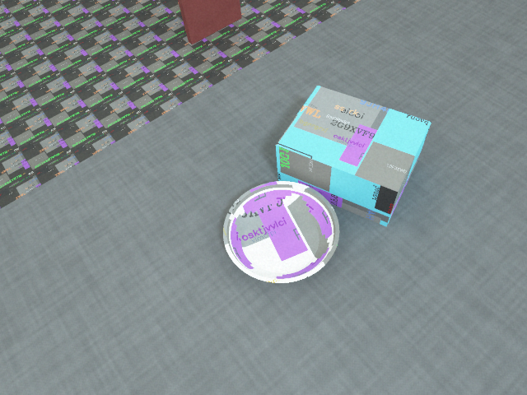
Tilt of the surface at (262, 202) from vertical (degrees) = 41
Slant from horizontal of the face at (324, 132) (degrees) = 0
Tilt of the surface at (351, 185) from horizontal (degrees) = 90
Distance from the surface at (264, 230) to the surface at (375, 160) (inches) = 3.8
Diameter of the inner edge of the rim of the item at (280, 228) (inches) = 3.1
